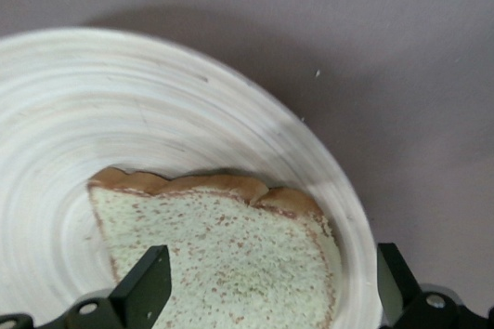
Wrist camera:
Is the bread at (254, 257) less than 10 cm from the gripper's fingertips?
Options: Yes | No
Yes
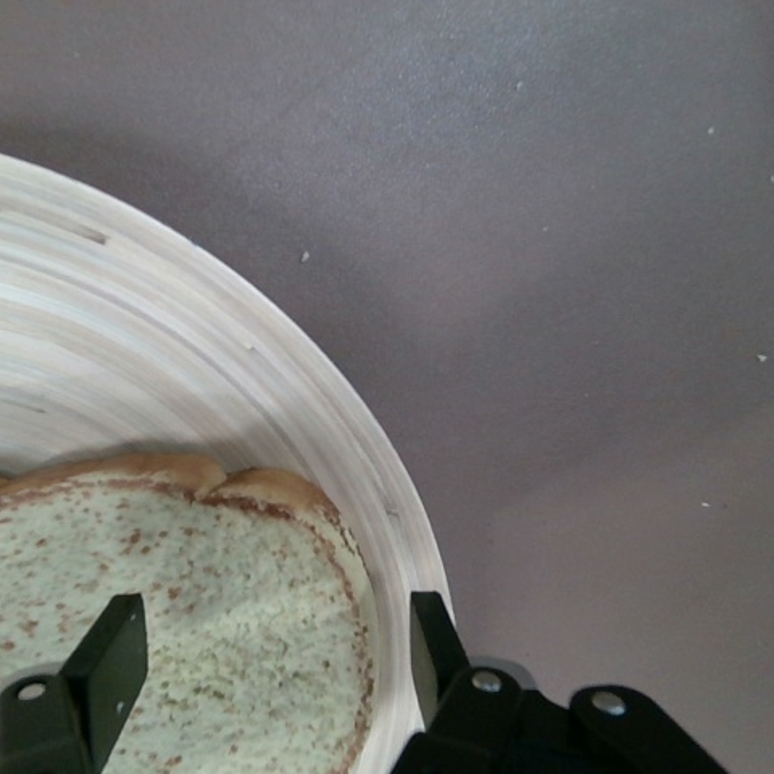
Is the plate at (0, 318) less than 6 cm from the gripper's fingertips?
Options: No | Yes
No
